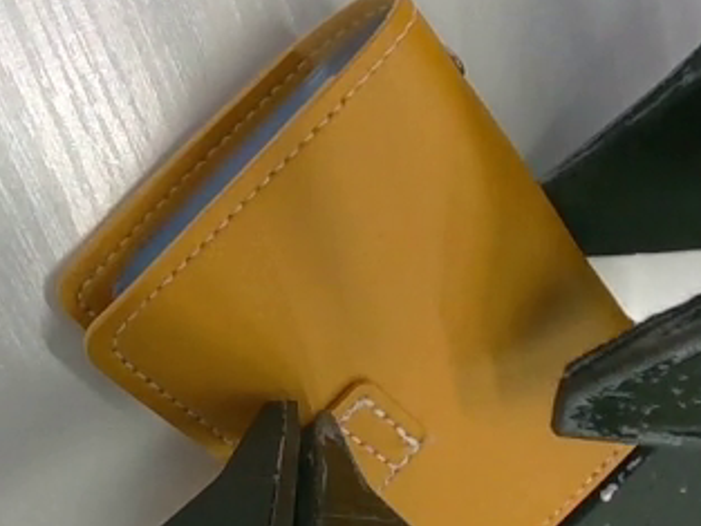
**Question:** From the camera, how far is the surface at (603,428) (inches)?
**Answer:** 6.0 inches.

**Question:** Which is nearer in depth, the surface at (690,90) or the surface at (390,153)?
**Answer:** The surface at (390,153).

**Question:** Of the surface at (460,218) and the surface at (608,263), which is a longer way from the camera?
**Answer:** The surface at (608,263).

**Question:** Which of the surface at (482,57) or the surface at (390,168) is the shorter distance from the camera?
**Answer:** The surface at (390,168).

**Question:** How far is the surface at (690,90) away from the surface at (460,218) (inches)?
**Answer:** 2.1 inches.

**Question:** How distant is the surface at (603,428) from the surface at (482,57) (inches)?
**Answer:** 3.1 inches.

